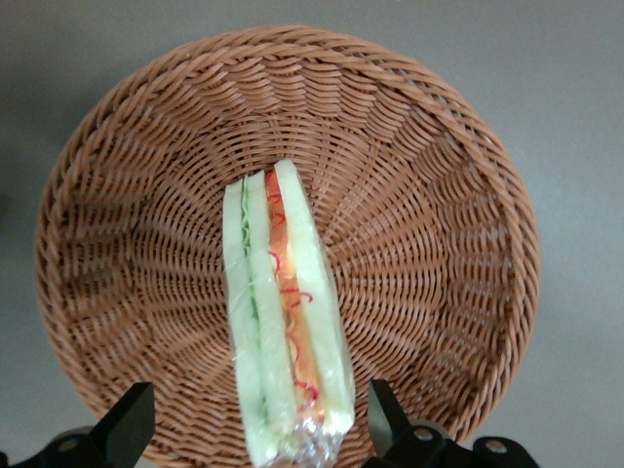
Operator: what is distance between the surface at (348,338) and the basket at (448,245)
Tell me briefly.
Robot: approx 3.7 inches
Operator: So is the basket at (448,245) further from the camera than 20 inches, would you say?
Robot: no
Operator: how far away is the sandwich at (284,312) from the camera in this shot
Tell me briefly.
Robot: Looks like 7.0 inches.
